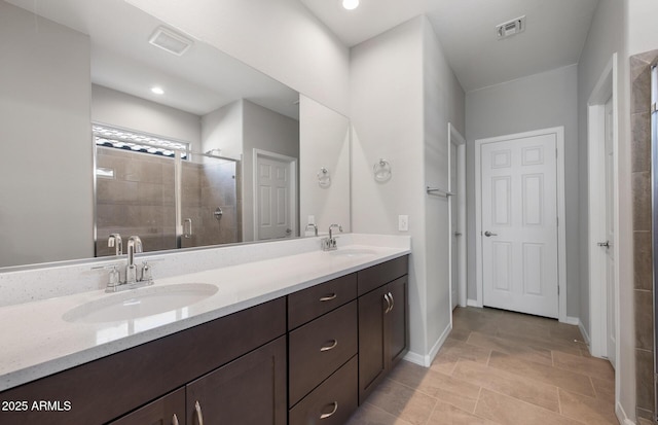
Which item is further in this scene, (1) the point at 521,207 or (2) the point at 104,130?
(1) the point at 521,207

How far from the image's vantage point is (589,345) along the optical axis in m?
2.33

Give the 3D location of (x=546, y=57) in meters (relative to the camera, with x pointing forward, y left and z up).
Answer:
(2.74, -2.19, 1.56)

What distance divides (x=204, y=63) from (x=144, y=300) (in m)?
1.23

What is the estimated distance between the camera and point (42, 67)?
0.97 meters

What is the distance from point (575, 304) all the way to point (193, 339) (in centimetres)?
369

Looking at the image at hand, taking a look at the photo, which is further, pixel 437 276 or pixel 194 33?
pixel 437 276

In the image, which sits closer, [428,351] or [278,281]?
[278,281]

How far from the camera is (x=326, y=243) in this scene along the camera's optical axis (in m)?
2.16

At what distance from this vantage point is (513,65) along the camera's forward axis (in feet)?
9.51

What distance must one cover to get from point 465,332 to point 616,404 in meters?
1.16

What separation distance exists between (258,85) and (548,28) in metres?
2.53

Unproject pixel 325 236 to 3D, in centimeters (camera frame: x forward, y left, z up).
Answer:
(224, 3, -19)

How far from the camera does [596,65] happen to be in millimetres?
2086

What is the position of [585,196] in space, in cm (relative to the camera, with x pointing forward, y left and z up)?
(251, -237, 15)

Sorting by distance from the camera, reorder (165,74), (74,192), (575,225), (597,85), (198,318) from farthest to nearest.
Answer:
(575,225) > (597,85) > (165,74) > (74,192) > (198,318)

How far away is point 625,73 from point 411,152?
1.20 meters

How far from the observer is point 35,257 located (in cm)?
96

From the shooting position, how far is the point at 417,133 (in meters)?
2.15

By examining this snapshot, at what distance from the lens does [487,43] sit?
2.54 meters

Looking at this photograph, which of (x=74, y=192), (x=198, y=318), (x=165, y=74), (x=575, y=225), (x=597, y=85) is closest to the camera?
(x=198, y=318)

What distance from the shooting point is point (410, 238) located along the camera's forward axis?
2.20 meters

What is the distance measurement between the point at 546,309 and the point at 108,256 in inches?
154
